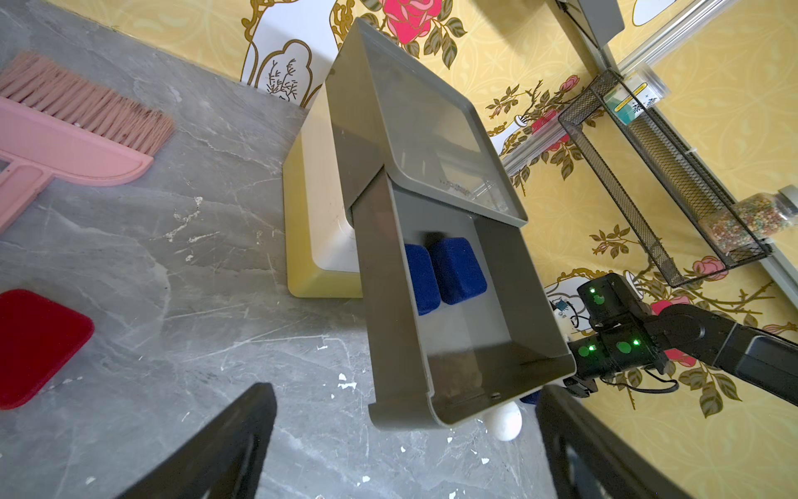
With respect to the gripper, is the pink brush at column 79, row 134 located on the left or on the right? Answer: Left
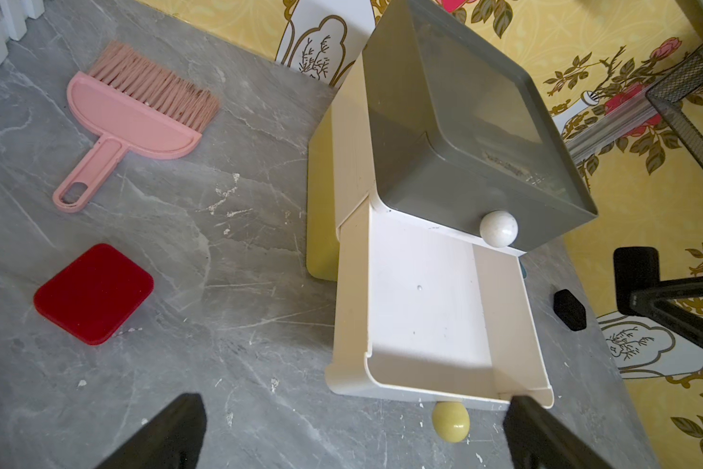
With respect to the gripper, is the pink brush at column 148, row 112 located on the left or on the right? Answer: Left
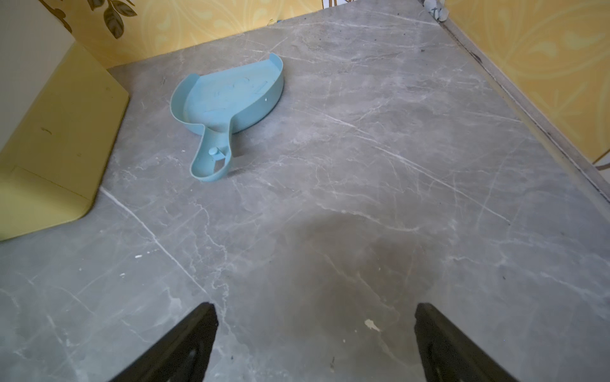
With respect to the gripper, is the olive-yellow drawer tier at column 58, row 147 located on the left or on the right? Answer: Left
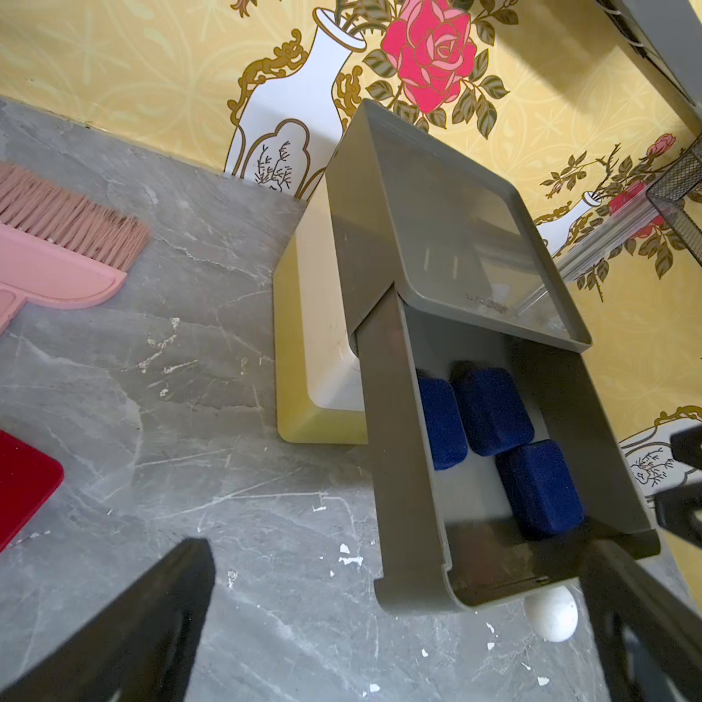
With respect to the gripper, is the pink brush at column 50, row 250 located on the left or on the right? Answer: Left
